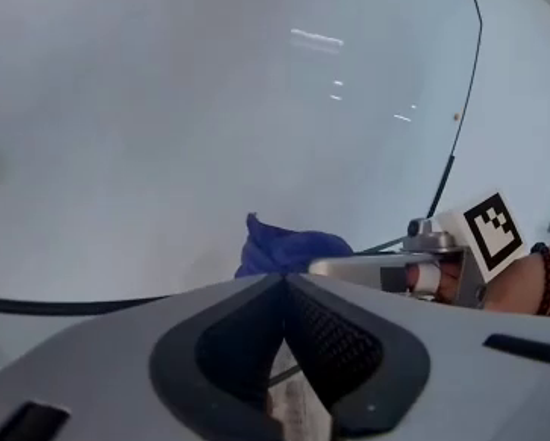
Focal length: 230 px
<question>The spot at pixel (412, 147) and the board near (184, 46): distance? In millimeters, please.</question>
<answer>Just about 514 mm.</answer>
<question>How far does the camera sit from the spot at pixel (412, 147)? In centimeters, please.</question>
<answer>Roughly 46.2 cm from the viewpoint.</answer>
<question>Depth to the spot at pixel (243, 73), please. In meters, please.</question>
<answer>Somewhere near 0.182 m.</answer>
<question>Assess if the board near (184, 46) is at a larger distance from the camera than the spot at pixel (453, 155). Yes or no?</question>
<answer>no</answer>
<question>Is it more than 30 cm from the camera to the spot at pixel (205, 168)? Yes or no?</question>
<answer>no</answer>
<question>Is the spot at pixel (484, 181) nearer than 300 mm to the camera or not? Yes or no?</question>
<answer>no</answer>
